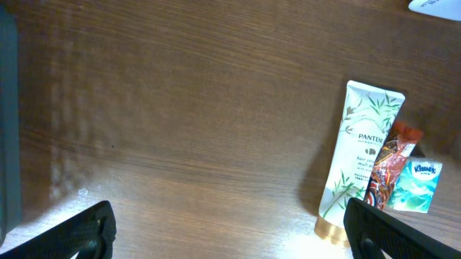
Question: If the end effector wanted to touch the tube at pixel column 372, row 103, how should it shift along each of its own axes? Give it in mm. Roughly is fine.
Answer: It's 179mm to the right, 28mm down and 211mm forward.

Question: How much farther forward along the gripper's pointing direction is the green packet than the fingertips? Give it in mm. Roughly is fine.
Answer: 173mm along the approach axis.

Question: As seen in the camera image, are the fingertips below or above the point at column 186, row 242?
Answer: In the camera image, the fingertips are above the point at column 186, row 242.

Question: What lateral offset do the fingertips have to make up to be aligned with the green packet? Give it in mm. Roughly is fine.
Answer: Looks like 246mm to the right.

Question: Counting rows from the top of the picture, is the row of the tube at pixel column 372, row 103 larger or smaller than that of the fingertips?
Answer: The row number is smaller for the tube at pixel column 372, row 103.

